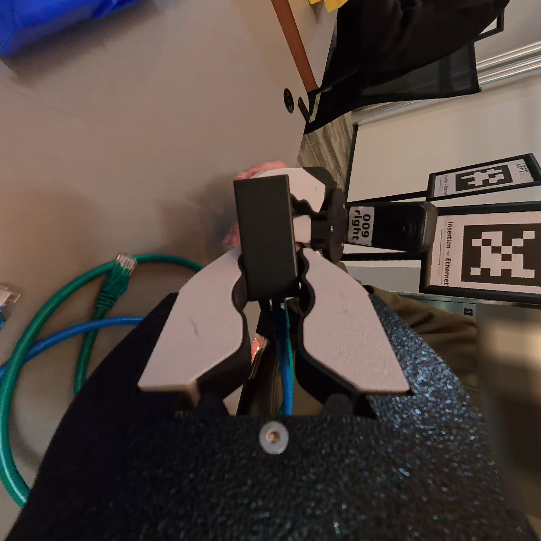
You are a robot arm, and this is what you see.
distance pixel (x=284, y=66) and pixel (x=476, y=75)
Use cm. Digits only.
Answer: 87.1
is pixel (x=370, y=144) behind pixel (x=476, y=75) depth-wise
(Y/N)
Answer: Y
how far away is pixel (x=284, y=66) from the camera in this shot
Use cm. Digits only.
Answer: 38.2
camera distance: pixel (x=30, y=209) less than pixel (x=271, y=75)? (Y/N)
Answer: Y
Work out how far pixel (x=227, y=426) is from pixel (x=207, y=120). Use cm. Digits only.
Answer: 28.4
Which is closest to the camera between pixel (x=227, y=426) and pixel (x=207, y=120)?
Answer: pixel (x=227, y=426)
